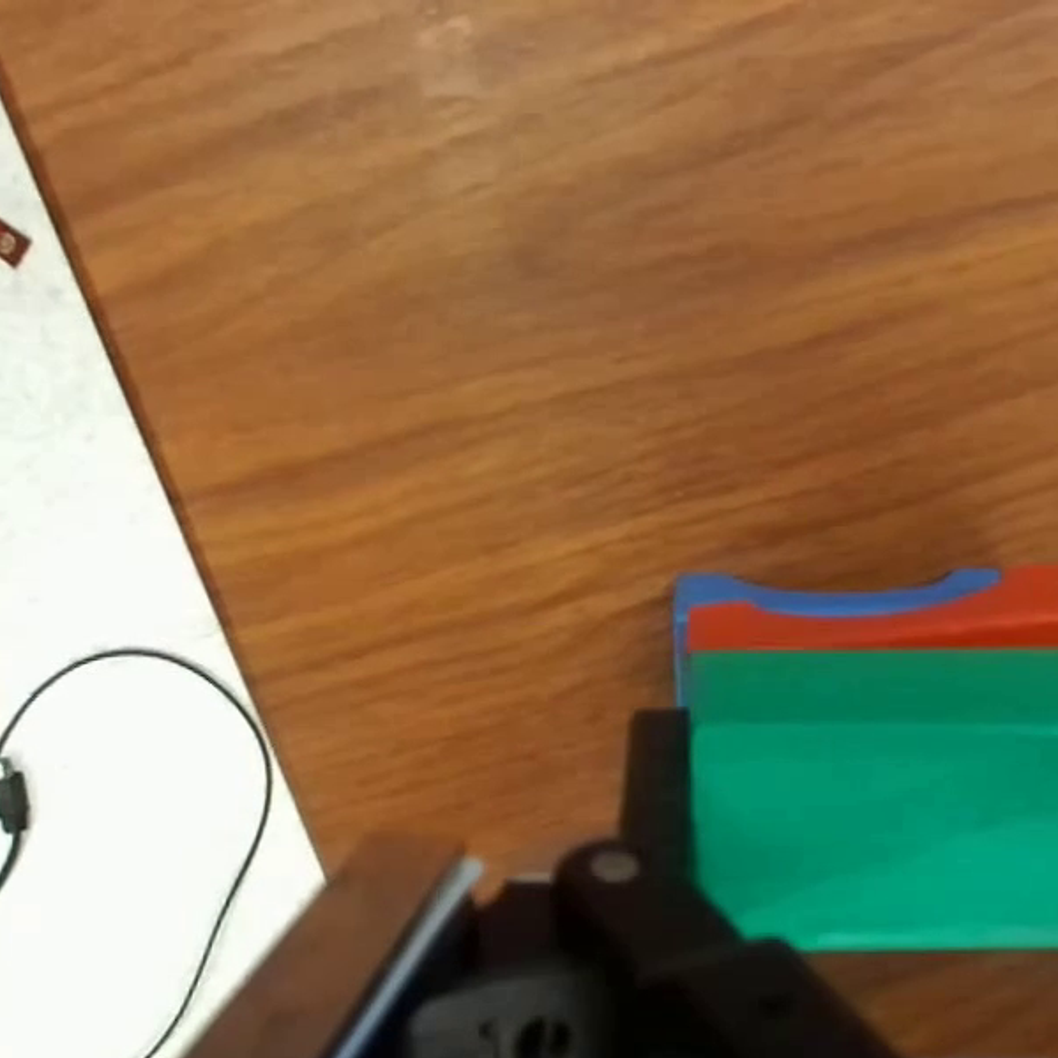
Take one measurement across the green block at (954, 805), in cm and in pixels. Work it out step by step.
Physical size: about 3.6 cm
Opposite edges: (953, 651), (955, 948)
Size in the image = sqrt((955 - 953)^2 + (948 - 651)^2) = 297 px
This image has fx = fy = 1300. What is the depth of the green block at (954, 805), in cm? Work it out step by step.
Distance from the camera = focal length * physical size / size in the image = 1300 * 3.6 / 297 = 15.8 cm
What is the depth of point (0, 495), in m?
0.932
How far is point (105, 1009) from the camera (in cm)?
101.6
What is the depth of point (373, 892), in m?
0.113
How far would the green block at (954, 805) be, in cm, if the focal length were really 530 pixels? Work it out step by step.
Distance from the camera = focal length * physical size / size in the image = 530 * 3.6 / 297 = 6.4 cm
